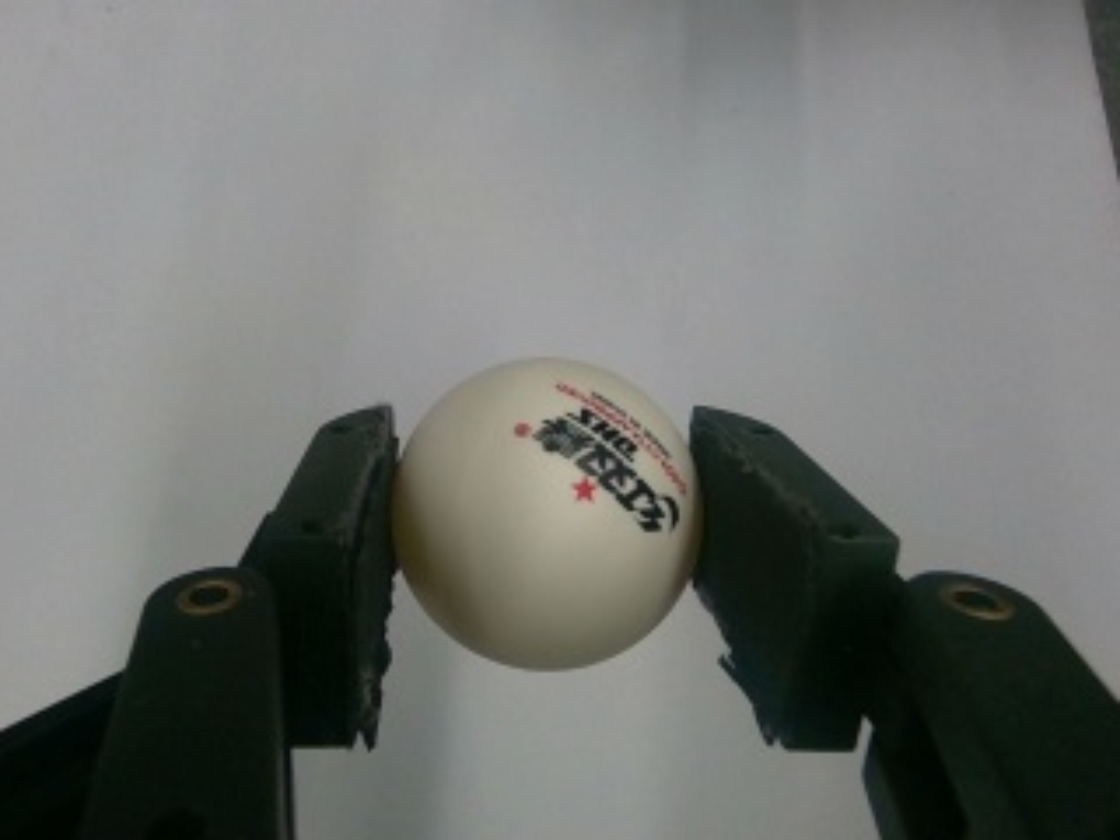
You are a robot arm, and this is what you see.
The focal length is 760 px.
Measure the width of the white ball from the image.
Maybe 32 millimeters.

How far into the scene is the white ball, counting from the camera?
Around 71 millimeters.

